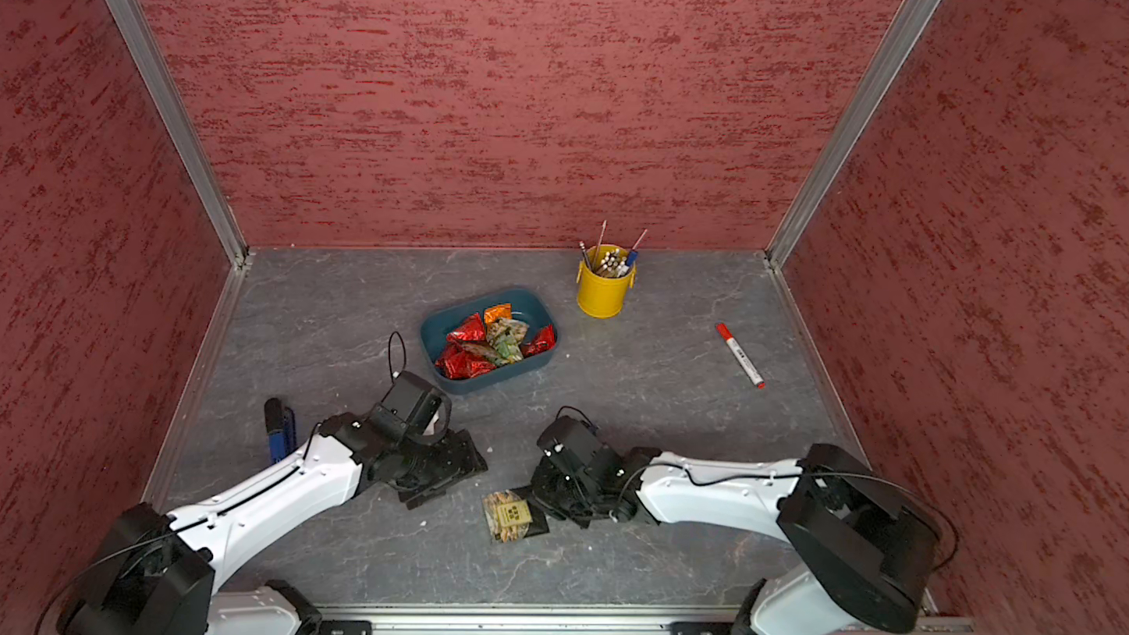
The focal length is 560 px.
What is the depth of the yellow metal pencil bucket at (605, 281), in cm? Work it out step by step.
Real size: about 11.6 cm
Edges: (574, 281), (636, 281)
Apparent size = 636 - 574 = 62 px
Depth = focal length * real size / apparent size = 560 * 11.6 / 62 = 104.8 cm
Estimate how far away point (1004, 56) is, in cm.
73.5
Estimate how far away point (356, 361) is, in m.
1.06
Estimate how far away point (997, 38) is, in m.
0.74
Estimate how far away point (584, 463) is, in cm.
69.5
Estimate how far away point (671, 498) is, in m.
0.60
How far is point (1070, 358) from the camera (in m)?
0.65
